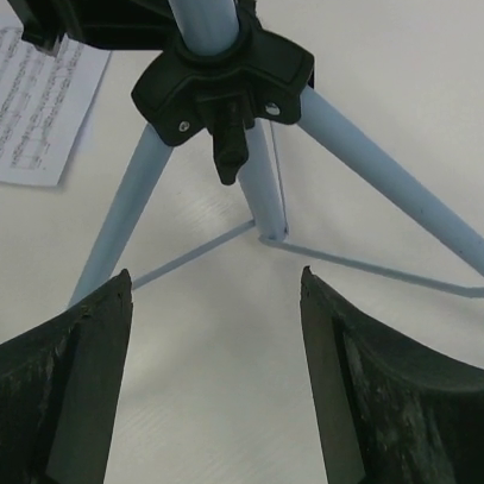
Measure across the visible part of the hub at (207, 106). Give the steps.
Actual size: about 5.4 cm
Edge pixels: (170, 145), (276, 35)
Size in the image = sqrt((276 - 170)^2 + (145 - 35)^2) = 153 px
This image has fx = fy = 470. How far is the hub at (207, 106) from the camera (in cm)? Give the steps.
Distance from the camera = focal length * actual size / size in the image = 470 * 5.4 / 153 = 16.6 cm
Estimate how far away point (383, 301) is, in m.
0.339
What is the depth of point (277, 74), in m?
0.153
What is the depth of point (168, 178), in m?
0.412
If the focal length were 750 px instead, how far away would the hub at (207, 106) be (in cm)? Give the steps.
Distance from the camera = focal length * actual size / size in the image = 750 * 5.4 / 153 = 26.5 cm
